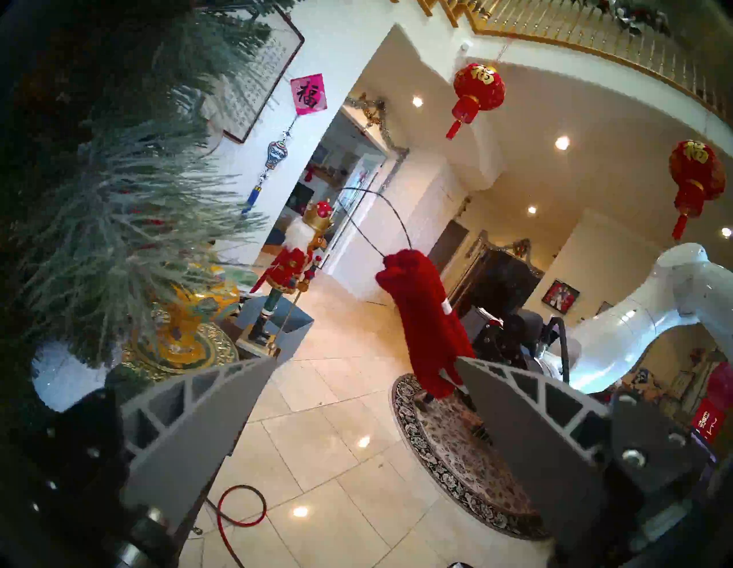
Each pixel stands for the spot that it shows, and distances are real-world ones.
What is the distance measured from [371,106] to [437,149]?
1016 millimetres

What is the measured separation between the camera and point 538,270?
4.635 meters

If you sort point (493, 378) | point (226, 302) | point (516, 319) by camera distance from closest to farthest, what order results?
point (493, 378) → point (516, 319) → point (226, 302)

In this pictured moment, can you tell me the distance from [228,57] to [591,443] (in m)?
0.311

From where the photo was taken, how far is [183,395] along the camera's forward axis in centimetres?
7.1

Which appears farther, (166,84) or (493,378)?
(166,84)

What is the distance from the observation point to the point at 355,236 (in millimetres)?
4115

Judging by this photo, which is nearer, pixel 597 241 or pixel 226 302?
pixel 226 302

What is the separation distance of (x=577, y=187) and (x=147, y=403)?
3.911 m

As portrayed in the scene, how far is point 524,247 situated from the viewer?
15.790ft

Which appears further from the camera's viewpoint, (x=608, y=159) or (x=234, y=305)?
(x=608, y=159)

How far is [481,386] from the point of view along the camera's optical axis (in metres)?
0.091

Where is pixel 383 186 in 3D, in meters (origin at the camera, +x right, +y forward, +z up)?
(0.263, 3.927, 1.419)

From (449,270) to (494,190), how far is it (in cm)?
174.8

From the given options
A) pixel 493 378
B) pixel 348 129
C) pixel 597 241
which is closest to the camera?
pixel 493 378

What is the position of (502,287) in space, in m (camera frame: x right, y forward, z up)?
(2.513, 4.967, -0.036)

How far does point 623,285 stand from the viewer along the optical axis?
9.180 ft

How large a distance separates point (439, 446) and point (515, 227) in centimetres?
434.7

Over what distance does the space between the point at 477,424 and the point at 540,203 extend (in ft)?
10.794

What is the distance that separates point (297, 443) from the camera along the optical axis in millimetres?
1293

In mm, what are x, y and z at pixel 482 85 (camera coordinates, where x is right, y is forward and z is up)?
(823, 1760, 1409)

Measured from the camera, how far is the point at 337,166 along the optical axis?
397.8 centimetres

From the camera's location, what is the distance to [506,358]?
0.869ft
